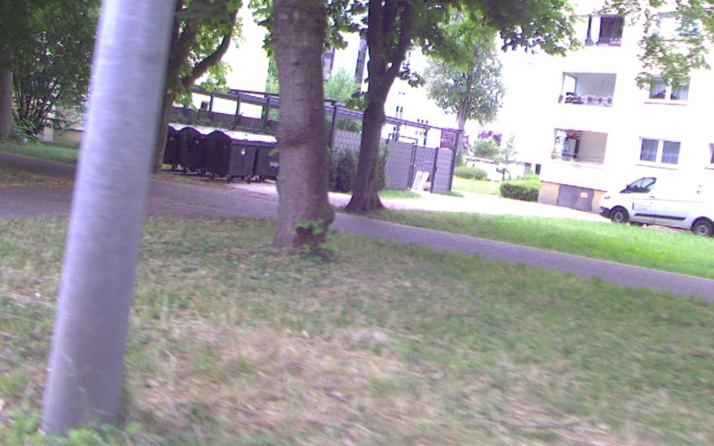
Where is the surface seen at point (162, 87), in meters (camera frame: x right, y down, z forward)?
(-0.89, -0.61, 3.23)

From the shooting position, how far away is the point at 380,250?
33.5 ft

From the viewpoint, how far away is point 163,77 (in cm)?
319

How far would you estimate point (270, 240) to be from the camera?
9.46m

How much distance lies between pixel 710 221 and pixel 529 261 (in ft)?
43.6

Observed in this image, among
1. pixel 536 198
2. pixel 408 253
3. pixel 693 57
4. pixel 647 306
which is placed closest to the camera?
pixel 647 306

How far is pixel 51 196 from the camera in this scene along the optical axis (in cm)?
1269

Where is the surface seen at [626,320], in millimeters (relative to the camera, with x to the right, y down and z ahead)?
(2969, 1039, 7130)

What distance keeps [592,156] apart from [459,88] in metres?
30.7

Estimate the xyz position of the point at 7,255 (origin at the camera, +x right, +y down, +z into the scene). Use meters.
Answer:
(-3.26, 0.28, 6.84)

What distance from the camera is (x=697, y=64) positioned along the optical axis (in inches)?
486

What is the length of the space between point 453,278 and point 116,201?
597 centimetres

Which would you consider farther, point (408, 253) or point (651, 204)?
point (651, 204)

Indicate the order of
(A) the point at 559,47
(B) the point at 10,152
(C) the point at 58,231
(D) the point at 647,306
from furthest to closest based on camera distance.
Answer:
1. (B) the point at 10,152
2. (A) the point at 559,47
3. (C) the point at 58,231
4. (D) the point at 647,306

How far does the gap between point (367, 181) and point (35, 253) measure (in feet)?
30.5

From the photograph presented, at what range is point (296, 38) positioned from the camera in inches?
302

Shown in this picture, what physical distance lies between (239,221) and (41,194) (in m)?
3.69

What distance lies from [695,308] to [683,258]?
247 inches

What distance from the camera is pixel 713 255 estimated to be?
14.9 metres

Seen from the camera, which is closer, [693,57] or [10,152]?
[693,57]

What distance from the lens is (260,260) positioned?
7.96m

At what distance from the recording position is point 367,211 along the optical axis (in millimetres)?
15558

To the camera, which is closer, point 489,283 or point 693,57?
point 489,283
